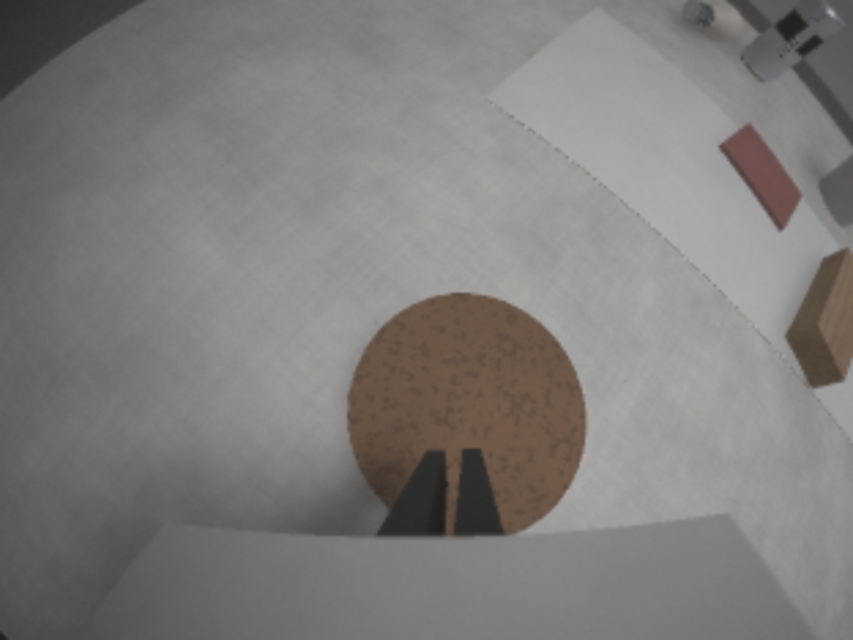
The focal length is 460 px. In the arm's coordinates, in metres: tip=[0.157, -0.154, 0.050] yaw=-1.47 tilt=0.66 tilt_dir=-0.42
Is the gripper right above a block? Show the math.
Block: at (829, 321)
Spot straight below the gripper: (428, 468)
Gap right in the image ≈ 0.277 m
Gap up in the image ≈ 0.084 m
Image right, in the arm's axes = (cos(yaw), sin(yaw)) = (cos(-1.47), sin(-1.47)) = (0.101, -0.995)
Image up, in the arm's axes = (-sin(yaw), cos(yaw)) = (0.995, 0.101)
Move = gap right × image right + gap up × image up = 0.277 × (0.101, -0.995) + 0.084 × (0.995, 0.101) = (0.112, -0.267) m
Goal = tip + move = (0.157, -0.154) + (0.112, -0.267) = (0.269, -0.421) m
Distance to move = √(0.112² + (-0.267)²) = 0.290 m
Lined up (within 0.02 m)? 0.290 ≥ 0.02, so no
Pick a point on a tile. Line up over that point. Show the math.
Tile: at (764, 173)
Spot straight below the gripper: (428, 468)
Gap right in the image ≈ 0.283 m
Gap up in the image ≈ 0.227 m
Image right, in the arm's axes = (cos(yaw), sin(yaw)) = (cos(-1.47), sin(-1.47)) = (0.101, -0.995)
Image up, in the arm's axes = (-sin(yaw), cos(yaw)) = (0.995, 0.101)
Move = gap right × image right + gap up × image up = 0.283 × (0.101, -0.995) + 0.227 × (0.995, 0.101) = (0.254, -0.259) m
Goal = tip + move = (0.157, -0.154) + (0.254, -0.259) = (0.411, -0.413) m
Distance to move = √(0.254² + (-0.259)²) = 0.363 m
Lined up to begin with (within 0.02 m)? 0.363 ≥ 0.02, so no
